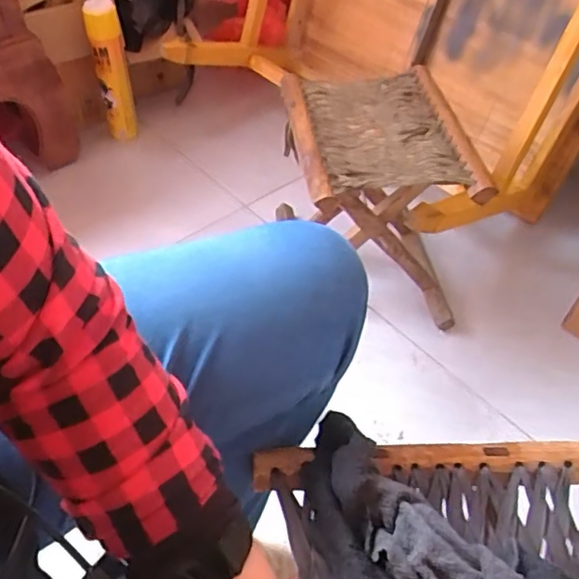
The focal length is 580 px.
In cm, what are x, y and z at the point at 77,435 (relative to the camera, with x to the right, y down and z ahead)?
(-10.5, 7.2, 28.5)

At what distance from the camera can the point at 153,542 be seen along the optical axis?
0.299 meters

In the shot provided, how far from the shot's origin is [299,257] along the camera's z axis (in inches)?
17.52

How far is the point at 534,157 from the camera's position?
3.531 ft

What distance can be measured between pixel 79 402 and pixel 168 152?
1.141 m

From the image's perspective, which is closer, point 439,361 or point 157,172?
point 439,361

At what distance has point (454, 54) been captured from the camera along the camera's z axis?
3.923 ft

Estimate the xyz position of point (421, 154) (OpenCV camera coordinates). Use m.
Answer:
(0.185, -0.189, 0.822)

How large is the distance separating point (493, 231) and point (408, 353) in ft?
1.205

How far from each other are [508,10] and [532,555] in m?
0.988

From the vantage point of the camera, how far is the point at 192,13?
158.8 centimetres

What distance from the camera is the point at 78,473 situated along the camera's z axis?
0.956ft

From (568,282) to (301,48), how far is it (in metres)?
0.877

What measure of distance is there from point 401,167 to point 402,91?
198mm

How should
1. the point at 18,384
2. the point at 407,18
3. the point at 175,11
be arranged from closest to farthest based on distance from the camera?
1. the point at 18,384
2. the point at 407,18
3. the point at 175,11

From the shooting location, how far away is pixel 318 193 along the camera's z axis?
2.459 feet

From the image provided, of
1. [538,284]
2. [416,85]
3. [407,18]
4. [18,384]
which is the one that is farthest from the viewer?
[407,18]

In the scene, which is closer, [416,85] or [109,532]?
[109,532]

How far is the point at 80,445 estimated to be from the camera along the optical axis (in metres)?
0.286

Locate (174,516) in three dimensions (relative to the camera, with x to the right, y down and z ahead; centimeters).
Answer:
(-6.0, 11.8, 29.8)

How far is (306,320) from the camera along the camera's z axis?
42.4 centimetres

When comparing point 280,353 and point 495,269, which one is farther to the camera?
point 495,269

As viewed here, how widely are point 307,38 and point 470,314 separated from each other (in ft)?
2.816
